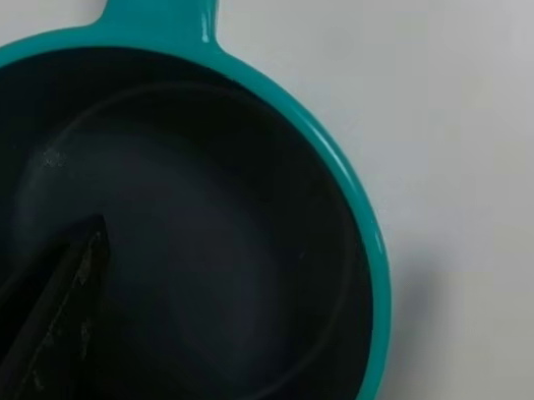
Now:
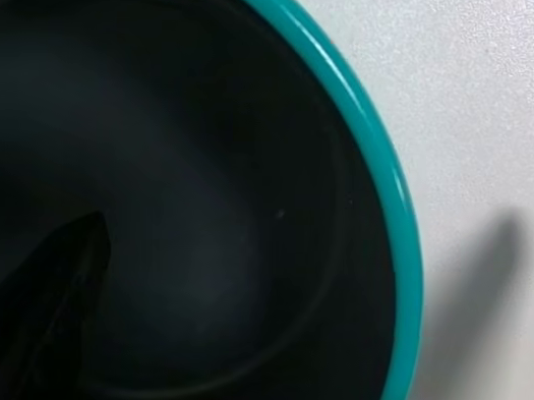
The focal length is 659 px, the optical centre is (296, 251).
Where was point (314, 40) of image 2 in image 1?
[313, 129]
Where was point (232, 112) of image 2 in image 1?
[262, 185]
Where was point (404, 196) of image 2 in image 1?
[374, 228]
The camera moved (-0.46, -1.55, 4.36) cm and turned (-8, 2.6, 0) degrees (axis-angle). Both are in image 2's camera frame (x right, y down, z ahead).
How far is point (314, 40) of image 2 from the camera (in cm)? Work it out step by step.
In image 1: (313, 129)
Lens distortion: small
Corrected for the turn = (313, 129) rotated by (8, -2.6, 0) degrees = (283, 31)
Disparity in x = 283 − 314 = -31 px
Pixels from centre = 283 − 296 = -13 px
Depth = (focal length × move right − pixels from centre × move ahead) ÷ disparity = (659 × (-0.46) − (-13) × 4.36) ÷ (-31) = (-303.14 − (-56.68)) ÷ (-31) = -246.46 ÷ (-31) = 8.0 cm
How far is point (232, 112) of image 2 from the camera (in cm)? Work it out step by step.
In image 1: (262, 185)
Lens distortion: small
Corrected for the turn = (262, 185) rotated by (8, -2.6, 0) degrees = (231, 90)
Disparity in y = 90 − 112 = -22 px
Pixels from centre = 90 − 251 = -161 px
Depth = (focal length × move down − pixels from centre × move ahead) ÷ disparity = (659 × (-1.55) − (-161) × 4.36) ÷ (-22) = (-1021.45 − (-701.96)) ÷ (-22) = -319.49 ÷ (-22) = 14.5 cm
